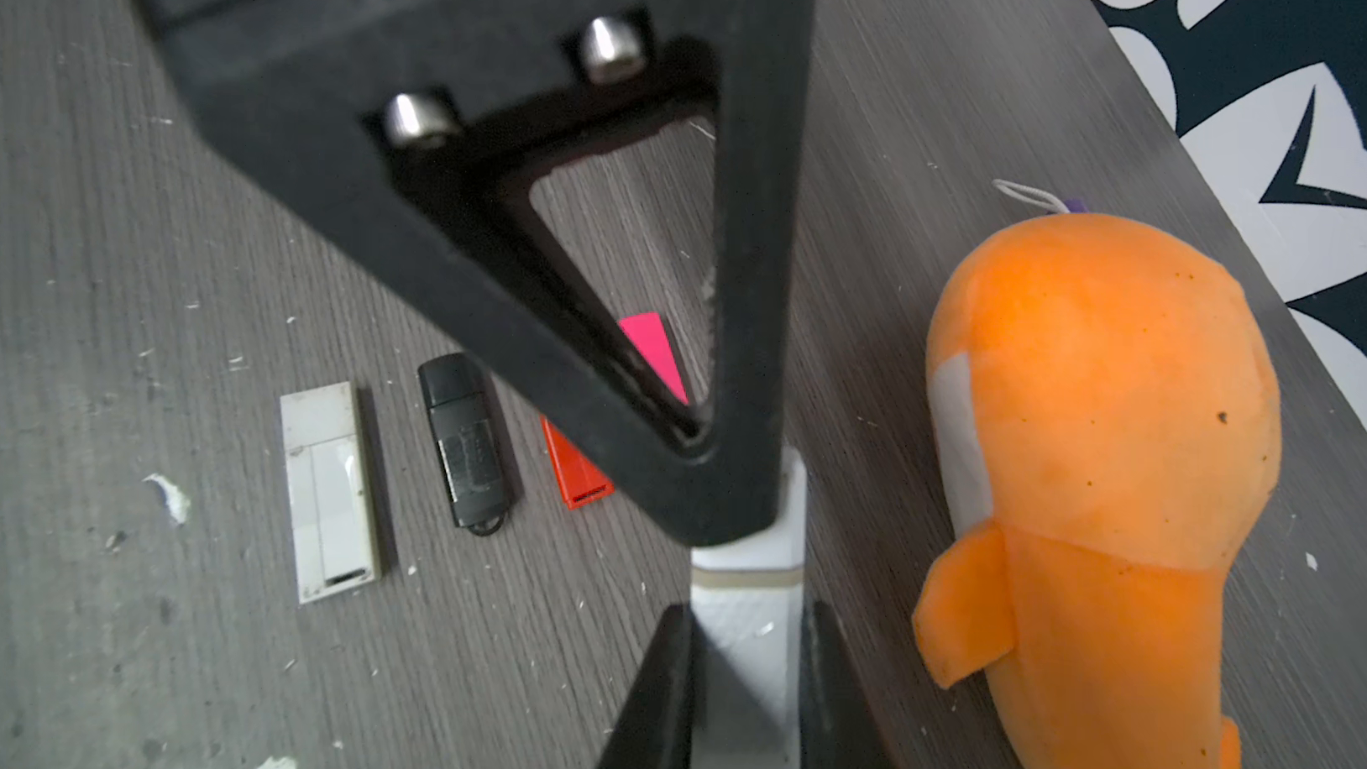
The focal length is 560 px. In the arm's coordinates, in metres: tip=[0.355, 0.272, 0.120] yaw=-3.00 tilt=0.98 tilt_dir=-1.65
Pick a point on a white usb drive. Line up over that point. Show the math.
White usb drive: pixel (752, 584)
Going straight down, the gripper lands at: (755, 630)
Error right in the image ≈ -0.004 m
Error up in the image ≈ 0.007 m
Image right, in the arm's axes = (cos(yaw), sin(yaw)) = (cos(-3.00), sin(-3.00)) = (-0.990, -0.141)
Image up, in the arm's axes = (-sin(yaw), cos(yaw)) = (0.141, -0.990)
Move = error right × image right + error up × image up = -0.004 × (-0.990, -0.141) + 0.007 × (0.141, -0.990) = (0.005, -0.006) m
Goal = tip + move = (0.355, 0.272) + (0.005, -0.006) = (0.360, 0.266) m
Length of the move = √(0.005² + (-0.006)²) = 0.008 m
Lined up before moving (within 0.02 m)? 0.008 < 0.02, so yes
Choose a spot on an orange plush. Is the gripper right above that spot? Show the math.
Orange plush: pixel (1101, 428)
Going straight down, the gripper lands at: (755, 630)
Error right in the image ≈ 0.109 m
Error up in the image ≈ 0.048 m
Image right, in the arm's axes = (cos(yaw), sin(yaw)) = (cos(-3.00), sin(-3.00)) = (-0.990, -0.141)
Image up, in the arm's axes = (-sin(yaw), cos(yaw)) = (0.141, -0.990)
Move = error right × image right + error up × image up = 0.109 × (-0.990, -0.141) + 0.048 × (0.141, -0.990) = (-0.101, -0.063) m
Goal = tip + move = (0.355, 0.272) + (-0.101, -0.063) = (0.254, 0.209) m
Length of the move = √((-0.101)² + (-0.063)²) = 0.119 m
Lined up (within 0.02 m)? 0.119 ≥ 0.02, so no
